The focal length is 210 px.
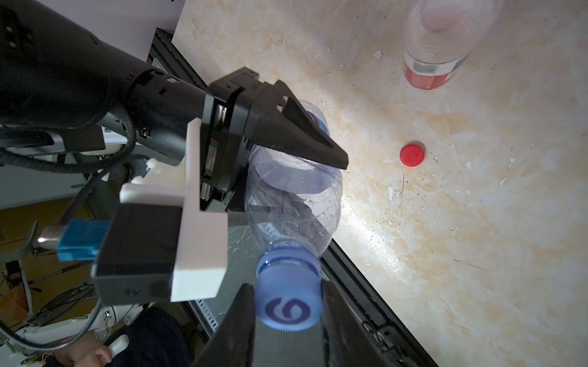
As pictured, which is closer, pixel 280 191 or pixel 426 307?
pixel 280 191

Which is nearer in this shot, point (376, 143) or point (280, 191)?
point (280, 191)

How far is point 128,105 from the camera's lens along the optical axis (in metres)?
0.140

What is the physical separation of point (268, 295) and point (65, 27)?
0.145 meters

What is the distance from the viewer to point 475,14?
0.150 metres

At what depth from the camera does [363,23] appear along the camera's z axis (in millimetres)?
320

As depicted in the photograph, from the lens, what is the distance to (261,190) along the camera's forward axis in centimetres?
13.6

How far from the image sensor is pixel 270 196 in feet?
0.434

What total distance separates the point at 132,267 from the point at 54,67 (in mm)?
92

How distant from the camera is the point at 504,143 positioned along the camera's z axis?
0.265 m

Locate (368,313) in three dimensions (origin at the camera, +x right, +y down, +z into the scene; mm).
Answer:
(154, 241, 387)

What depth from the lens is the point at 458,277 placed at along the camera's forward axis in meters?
0.309

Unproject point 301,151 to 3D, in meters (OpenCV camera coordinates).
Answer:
(0.010, -0.016, 0.138)

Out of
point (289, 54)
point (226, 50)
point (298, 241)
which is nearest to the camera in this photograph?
point (298, 241)

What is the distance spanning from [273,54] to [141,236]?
0.403 m

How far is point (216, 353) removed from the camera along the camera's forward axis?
0.058 meters

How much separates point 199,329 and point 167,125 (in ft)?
2.430

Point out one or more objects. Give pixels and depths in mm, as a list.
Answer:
- blue cap (288, 302): 83 mm
